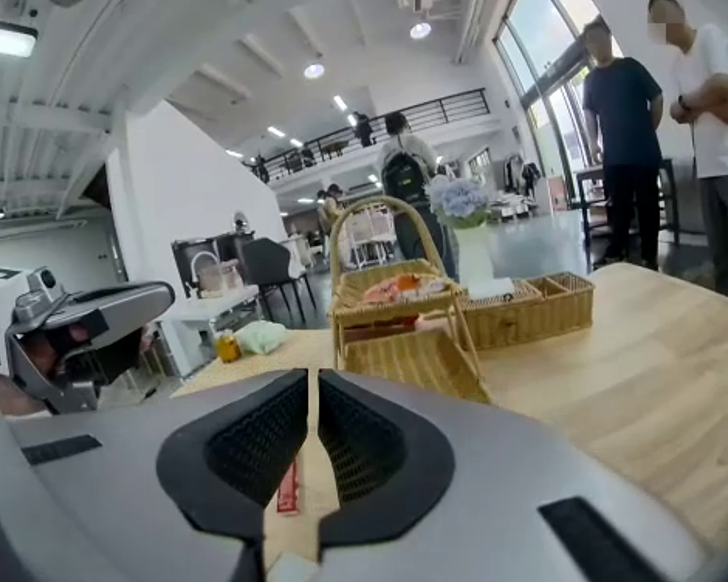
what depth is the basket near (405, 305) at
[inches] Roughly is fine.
I'd say 10 inches.
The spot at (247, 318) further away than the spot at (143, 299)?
Yes.
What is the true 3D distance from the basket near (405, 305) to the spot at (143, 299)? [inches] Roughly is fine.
~10 inches
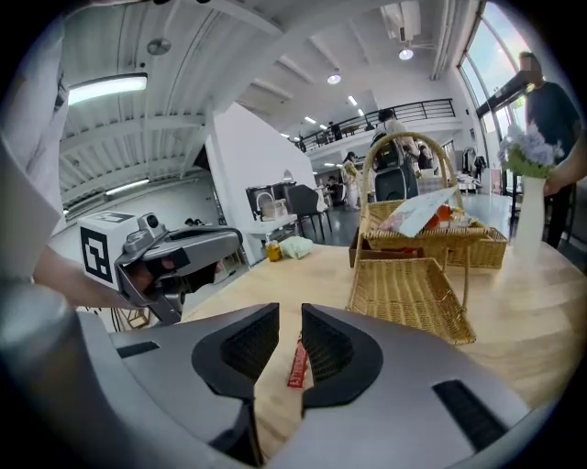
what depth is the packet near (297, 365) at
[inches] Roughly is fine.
I'd say 7 inches.
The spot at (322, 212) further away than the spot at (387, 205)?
Yes.
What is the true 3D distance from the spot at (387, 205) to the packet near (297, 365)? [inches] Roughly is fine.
~14 inches
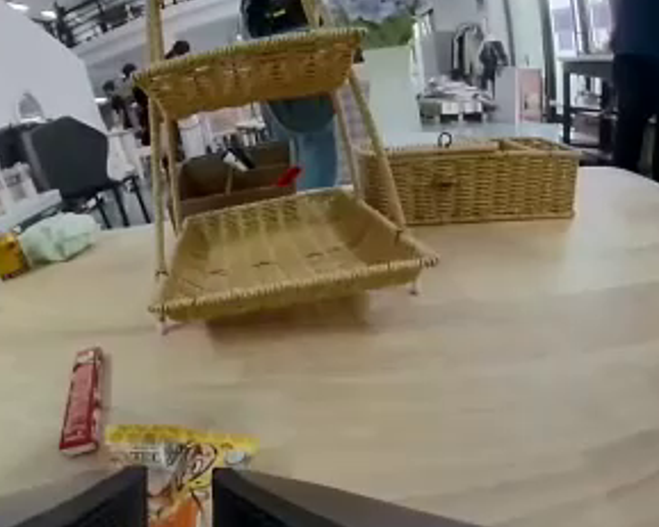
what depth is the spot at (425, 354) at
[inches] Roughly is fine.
I'd say 11 inches.
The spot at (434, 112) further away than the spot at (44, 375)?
Yes.
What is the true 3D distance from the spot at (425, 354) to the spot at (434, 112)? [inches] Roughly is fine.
~205 inches
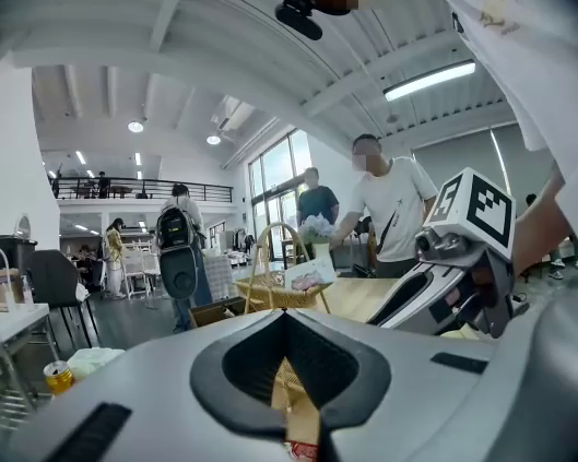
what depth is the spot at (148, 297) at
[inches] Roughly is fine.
I'd say 83 inches.
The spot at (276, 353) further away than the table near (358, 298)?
No.
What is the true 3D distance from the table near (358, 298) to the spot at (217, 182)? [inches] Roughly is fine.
~245 inches
